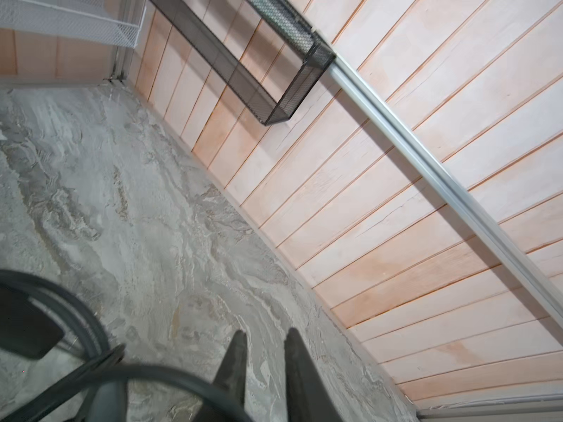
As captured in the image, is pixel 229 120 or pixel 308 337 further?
pixel 229 120

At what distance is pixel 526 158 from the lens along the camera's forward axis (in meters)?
0.398

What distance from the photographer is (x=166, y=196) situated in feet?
1.623

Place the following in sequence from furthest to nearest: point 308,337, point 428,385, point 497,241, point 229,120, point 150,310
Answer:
point 428,385 → point 229,120 → point 308,337 → point 497,241 → point 150,310

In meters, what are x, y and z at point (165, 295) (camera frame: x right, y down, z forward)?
(-0.198, 0.134, 0.390)

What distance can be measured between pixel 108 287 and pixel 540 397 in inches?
32.85

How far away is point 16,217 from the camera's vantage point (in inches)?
12.42

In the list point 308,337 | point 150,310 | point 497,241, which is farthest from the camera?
point 308,337

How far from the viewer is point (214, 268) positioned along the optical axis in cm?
47.6

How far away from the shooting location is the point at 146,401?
0.307 m

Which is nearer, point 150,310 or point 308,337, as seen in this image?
point 150,310

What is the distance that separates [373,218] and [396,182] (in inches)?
3.37

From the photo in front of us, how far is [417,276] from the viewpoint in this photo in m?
0.538

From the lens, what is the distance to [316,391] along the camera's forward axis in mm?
65

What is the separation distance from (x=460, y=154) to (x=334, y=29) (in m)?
0.300

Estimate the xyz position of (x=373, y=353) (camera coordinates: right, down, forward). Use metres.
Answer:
(0.240, 0.354, 0.655)

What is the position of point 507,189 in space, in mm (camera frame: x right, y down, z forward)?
(373, -34, 421)

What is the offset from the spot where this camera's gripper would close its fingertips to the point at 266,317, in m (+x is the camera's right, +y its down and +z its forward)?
(-0.027, 0.157, 0.397)

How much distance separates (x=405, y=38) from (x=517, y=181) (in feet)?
0.928

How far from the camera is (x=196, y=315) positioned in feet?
1.327

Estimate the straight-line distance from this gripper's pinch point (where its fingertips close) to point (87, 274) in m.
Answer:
0.374

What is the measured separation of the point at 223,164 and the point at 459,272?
57.4 cm

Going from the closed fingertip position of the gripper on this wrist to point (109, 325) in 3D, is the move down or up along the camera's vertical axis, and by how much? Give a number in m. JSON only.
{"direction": "down", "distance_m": 0.104}

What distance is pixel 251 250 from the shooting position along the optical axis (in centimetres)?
56.5

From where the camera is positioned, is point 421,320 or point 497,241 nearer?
point 497,241

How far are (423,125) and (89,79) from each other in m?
0.767

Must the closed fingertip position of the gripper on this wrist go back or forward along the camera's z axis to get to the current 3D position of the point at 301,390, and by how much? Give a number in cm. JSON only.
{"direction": "back", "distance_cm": 3.0}
